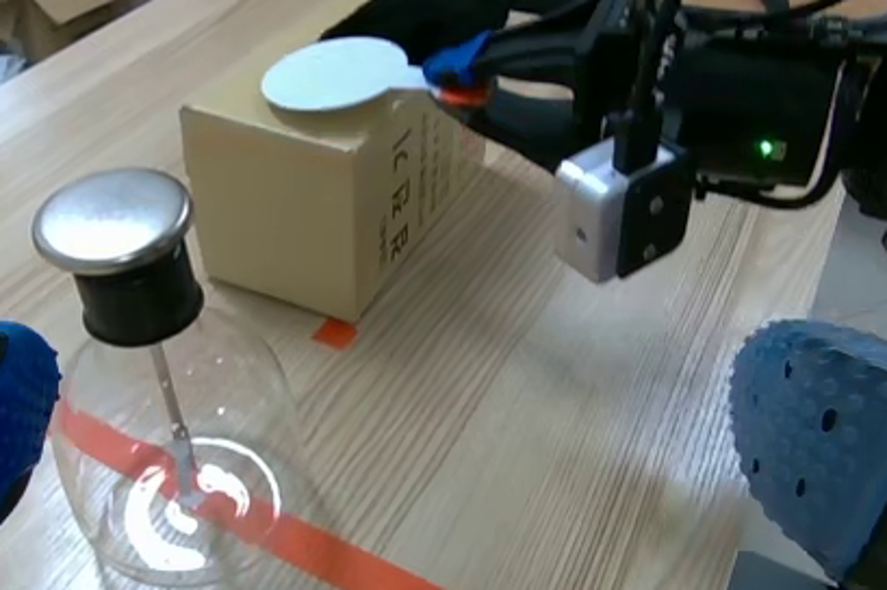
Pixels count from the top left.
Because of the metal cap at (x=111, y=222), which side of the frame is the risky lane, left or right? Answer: Left
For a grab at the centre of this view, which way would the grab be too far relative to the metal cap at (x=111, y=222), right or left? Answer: Right
